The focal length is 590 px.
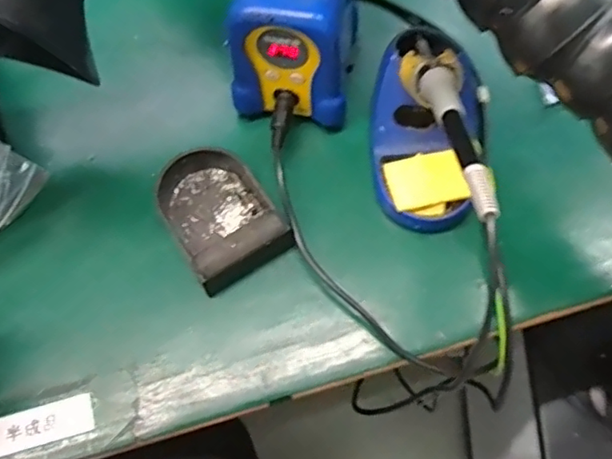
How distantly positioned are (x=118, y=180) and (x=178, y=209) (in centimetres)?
6.9

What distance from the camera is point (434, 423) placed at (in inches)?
42.52

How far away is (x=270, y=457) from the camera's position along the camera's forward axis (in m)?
1.088

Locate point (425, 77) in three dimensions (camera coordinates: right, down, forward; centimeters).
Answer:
(8.1, -10.3, 40.3)

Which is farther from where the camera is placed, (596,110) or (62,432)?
(62,432)

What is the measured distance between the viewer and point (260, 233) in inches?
16.54

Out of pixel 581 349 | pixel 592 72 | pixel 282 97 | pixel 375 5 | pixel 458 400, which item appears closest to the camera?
pixel 592 72

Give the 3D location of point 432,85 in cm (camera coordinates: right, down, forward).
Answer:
(8.5, -9.6, 39.9)

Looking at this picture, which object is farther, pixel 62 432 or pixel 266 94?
pixel 266 94

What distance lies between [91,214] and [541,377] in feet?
1.834

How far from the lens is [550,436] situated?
2.192 feet

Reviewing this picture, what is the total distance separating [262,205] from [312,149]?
7.6cm

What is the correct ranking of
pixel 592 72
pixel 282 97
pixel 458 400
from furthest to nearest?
pixel 458 400 → pixel 282 97 → pixel 592 72

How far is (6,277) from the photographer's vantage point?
45.8 cm

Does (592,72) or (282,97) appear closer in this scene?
(592,72)

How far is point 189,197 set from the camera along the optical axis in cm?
47.0

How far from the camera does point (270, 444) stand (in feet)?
3.548

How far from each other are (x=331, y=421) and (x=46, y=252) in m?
0.751

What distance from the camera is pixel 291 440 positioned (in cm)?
108.9

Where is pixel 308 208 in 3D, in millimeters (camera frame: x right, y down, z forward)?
(2, -18, 500)

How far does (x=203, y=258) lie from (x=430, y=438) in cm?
81.5

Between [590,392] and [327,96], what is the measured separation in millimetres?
479

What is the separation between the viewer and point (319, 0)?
40.2cm
